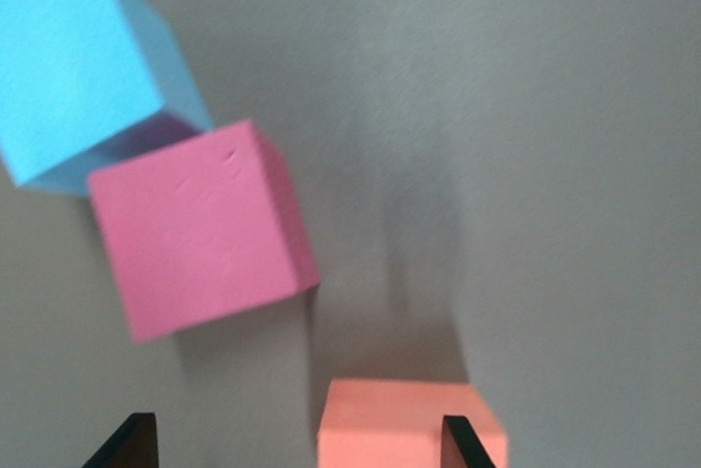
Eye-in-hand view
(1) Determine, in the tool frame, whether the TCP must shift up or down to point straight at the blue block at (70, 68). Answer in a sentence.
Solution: Go up.
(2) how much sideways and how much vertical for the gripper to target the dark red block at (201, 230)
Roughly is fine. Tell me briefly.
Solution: About 0.03m left and 0.07m up.
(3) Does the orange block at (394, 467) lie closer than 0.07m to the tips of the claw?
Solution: Yes.
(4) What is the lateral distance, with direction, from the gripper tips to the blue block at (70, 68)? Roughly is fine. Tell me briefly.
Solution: Should be 0.08m left.
